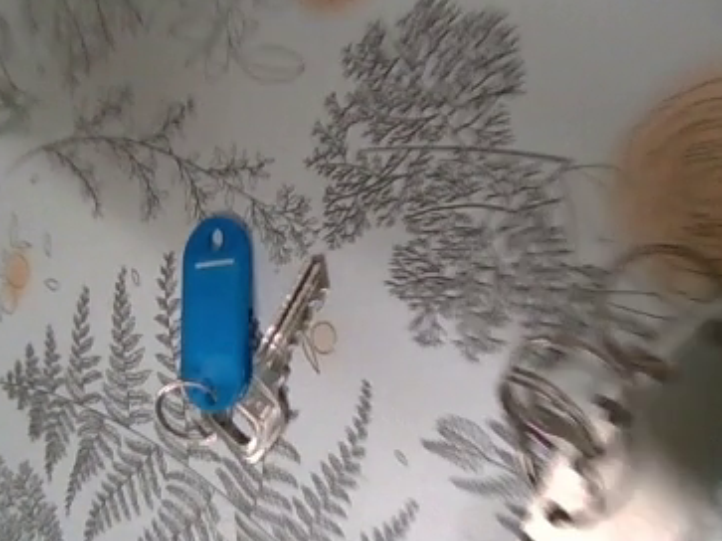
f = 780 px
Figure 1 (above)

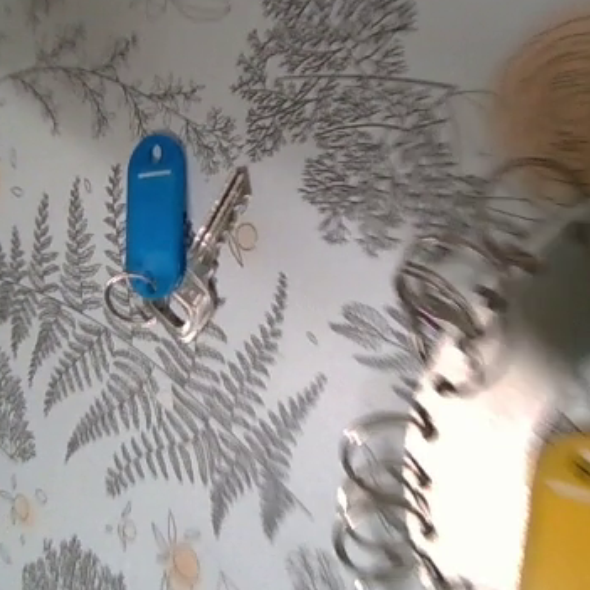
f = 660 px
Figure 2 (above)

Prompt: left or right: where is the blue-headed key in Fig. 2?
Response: left

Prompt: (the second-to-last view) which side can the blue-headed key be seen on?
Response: left

